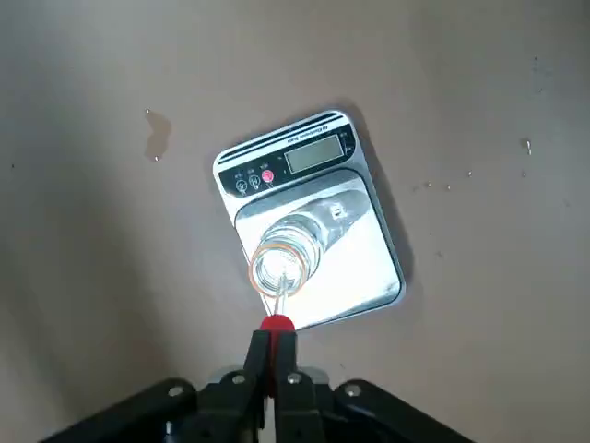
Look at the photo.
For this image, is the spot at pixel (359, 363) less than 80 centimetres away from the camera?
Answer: yep
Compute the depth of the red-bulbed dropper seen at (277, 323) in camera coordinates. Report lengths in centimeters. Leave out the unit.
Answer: 16.0
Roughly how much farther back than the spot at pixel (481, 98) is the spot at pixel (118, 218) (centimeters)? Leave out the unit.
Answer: 7.8
